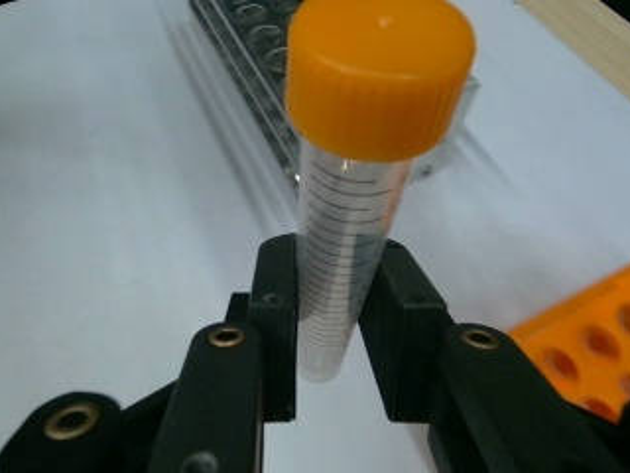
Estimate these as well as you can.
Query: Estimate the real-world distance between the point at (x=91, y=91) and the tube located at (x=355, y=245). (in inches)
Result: 13.2
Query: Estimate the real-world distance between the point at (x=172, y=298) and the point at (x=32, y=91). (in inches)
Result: 8.8
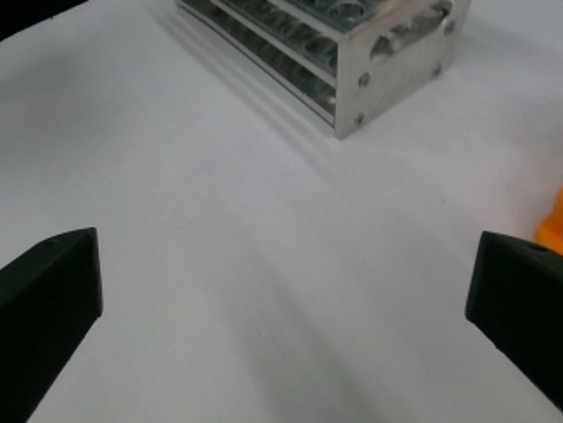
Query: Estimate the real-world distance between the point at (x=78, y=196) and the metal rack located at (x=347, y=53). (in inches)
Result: 7.7
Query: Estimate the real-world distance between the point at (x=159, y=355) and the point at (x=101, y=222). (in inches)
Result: 3.9
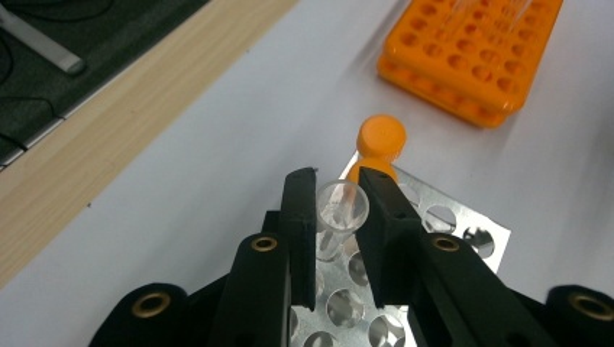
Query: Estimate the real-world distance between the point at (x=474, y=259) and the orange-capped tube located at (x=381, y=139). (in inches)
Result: 3.1
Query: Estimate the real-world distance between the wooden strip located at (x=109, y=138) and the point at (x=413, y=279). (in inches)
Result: 12.2
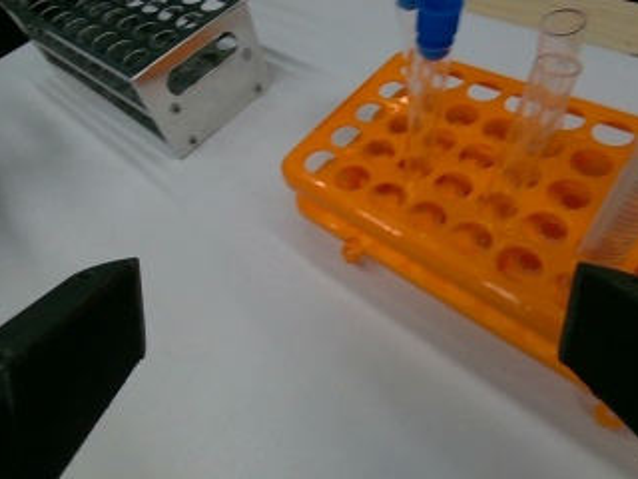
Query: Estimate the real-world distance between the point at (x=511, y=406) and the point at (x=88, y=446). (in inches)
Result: 8.3
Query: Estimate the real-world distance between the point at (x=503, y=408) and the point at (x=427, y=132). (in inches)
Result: 5.1
